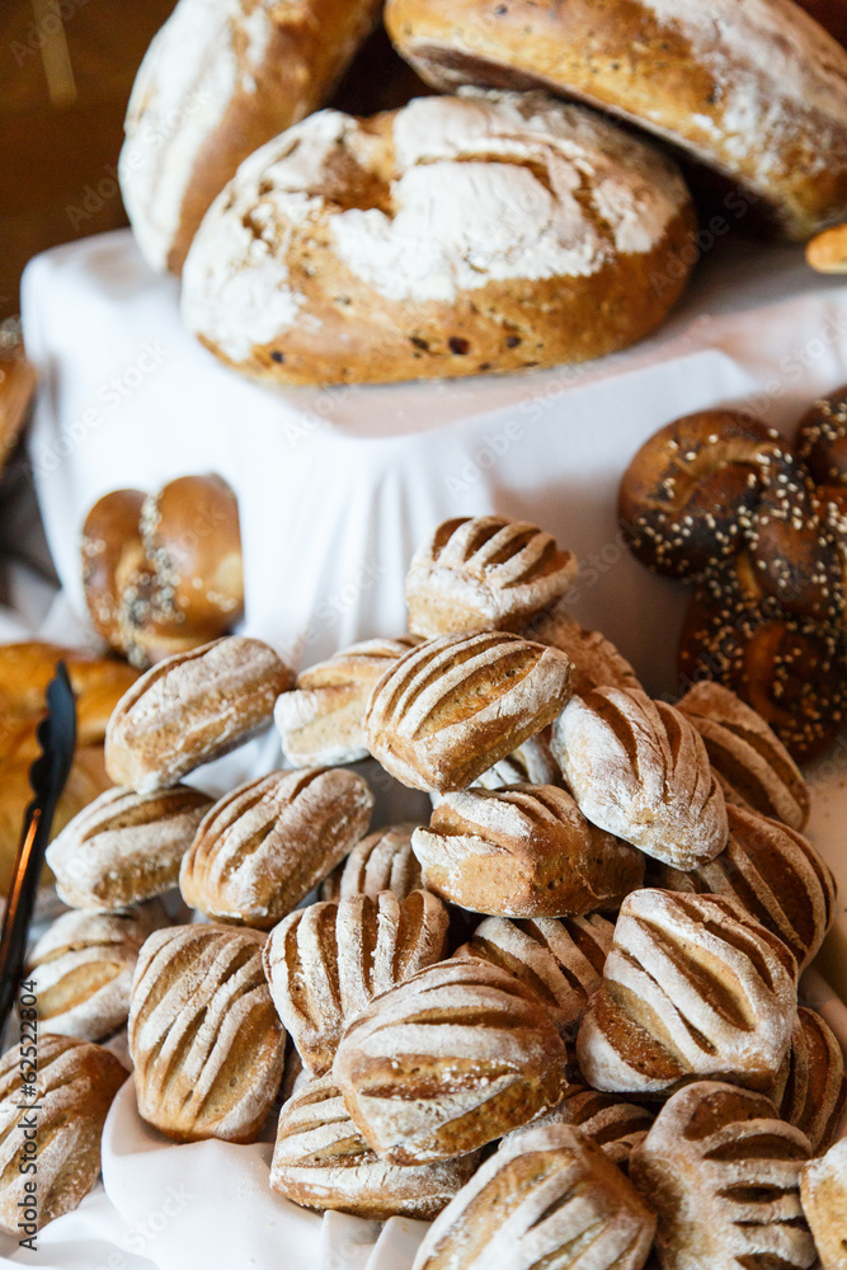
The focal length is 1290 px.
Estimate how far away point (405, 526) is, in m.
0.761
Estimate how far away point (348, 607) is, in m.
0.772
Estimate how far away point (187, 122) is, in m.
0.896
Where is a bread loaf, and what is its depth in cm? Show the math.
Location: (441, 243)
Edge pixels: (187, 273), (690, 212)
Size in the image = √((690 - 187)² + (273 - 212)²) = 507 px
Real size ≈ 30.0 cm
Distance from the camera = focal length × real size / size in the image = 1290 × 30.0 / 507 = 76.3 cm
